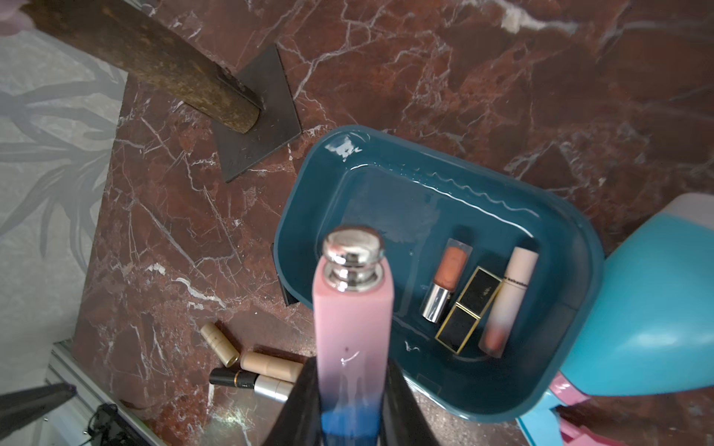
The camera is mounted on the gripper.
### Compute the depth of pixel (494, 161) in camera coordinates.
roughly 24.6 centimeters

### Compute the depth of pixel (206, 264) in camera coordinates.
roughly 38.6 centimeters

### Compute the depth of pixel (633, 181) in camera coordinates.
roughly 20.6 centimeters

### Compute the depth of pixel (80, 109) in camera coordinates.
roughly 50.9 centimeters

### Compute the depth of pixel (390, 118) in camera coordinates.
roughly 29.0 centimeters

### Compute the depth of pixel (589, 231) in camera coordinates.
roughly 16.2 centimeters

